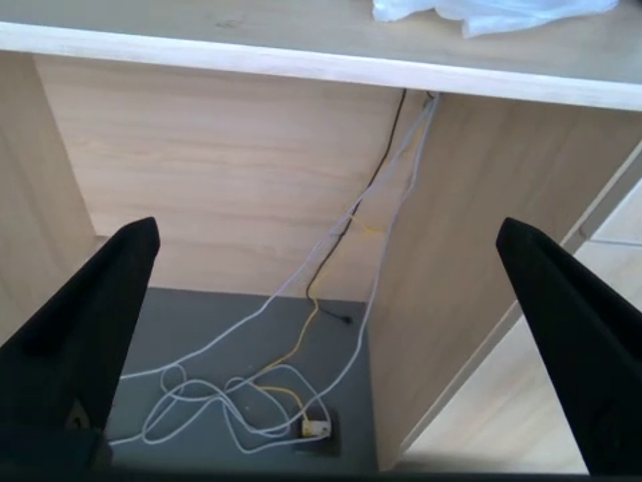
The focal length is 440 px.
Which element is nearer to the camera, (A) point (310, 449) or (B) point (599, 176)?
(B) point (599, 176)

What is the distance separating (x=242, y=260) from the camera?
1.239 meters

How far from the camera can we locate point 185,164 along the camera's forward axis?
1010 millimetres

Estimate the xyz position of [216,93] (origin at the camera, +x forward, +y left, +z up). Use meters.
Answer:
(0.888, 0.207, 0.294)

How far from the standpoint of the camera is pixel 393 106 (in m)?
0.902

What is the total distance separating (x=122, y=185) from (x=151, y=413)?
0.574m

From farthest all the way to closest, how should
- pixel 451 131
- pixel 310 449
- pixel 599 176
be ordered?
1. pixel 310 449
2. pixel 451 131
3. pixel 599 176

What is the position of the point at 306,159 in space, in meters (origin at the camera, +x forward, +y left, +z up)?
(1.001, 0.028, 0.178)

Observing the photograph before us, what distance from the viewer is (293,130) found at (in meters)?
0.949

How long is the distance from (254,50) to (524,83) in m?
0.185

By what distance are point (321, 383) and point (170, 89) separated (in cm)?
81.4

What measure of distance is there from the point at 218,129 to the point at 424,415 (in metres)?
0.704

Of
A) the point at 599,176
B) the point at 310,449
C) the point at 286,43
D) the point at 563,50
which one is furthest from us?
the point at 310,449

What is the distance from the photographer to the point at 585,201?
0.442 m

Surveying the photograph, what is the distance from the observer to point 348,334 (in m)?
1.289

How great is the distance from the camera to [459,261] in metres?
0.722

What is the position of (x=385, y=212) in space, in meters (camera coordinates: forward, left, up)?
(1.097, -0.162, 0.067)

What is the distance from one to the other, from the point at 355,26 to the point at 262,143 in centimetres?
64.9

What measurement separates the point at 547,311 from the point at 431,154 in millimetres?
821

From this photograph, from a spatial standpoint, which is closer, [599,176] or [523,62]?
[523,62]

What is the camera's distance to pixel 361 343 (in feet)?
4.177

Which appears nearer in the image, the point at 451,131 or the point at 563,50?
the point at 563,50

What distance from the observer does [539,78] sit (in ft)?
1.023
